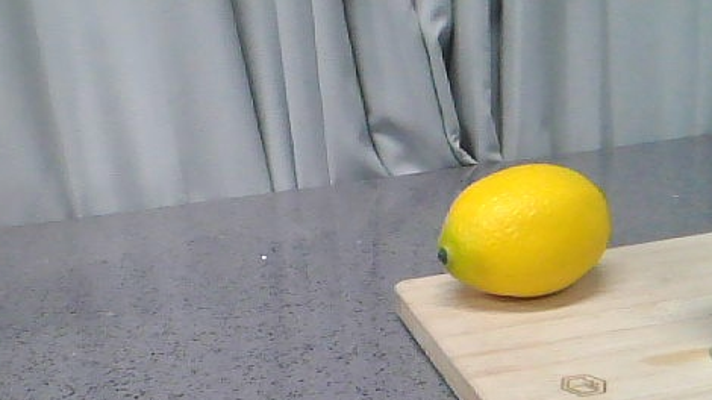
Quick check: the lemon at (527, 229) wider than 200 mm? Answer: No
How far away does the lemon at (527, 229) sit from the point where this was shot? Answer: 13.6 in.
